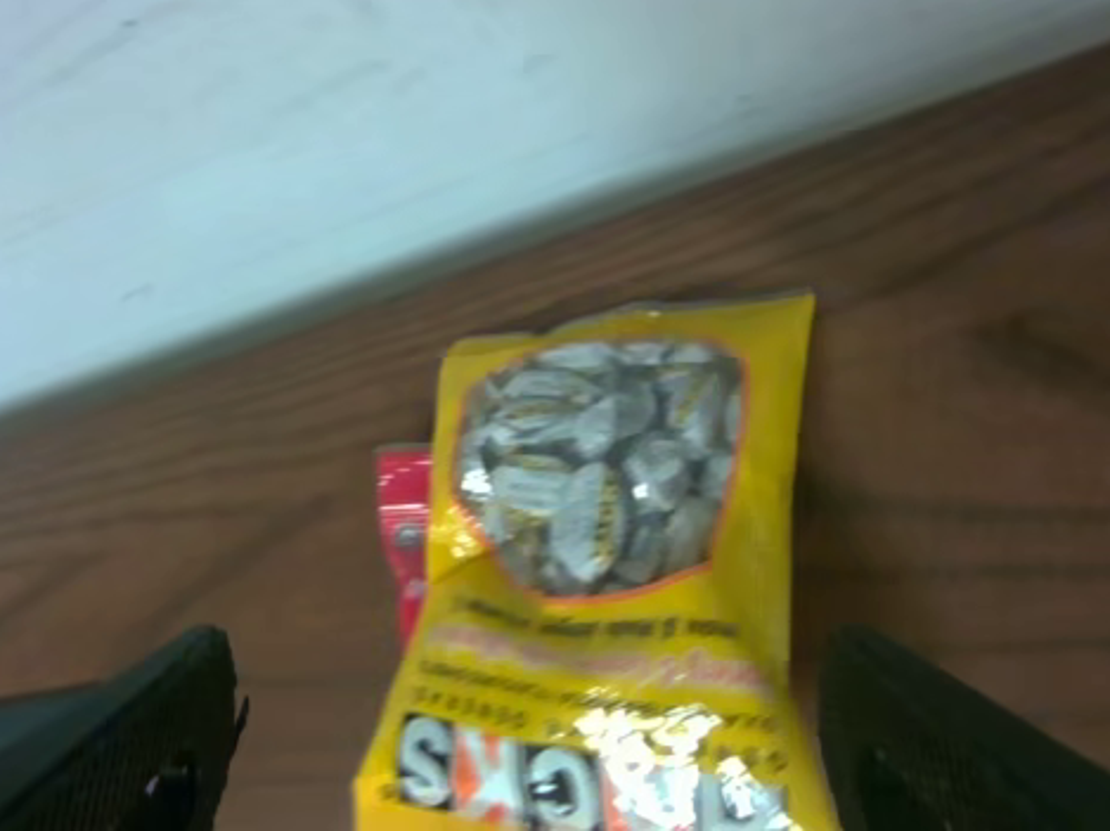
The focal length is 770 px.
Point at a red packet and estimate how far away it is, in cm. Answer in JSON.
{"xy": [405, 460], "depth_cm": 23.7}
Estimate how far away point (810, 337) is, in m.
0.213
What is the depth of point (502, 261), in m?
0.257
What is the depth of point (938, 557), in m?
0.191
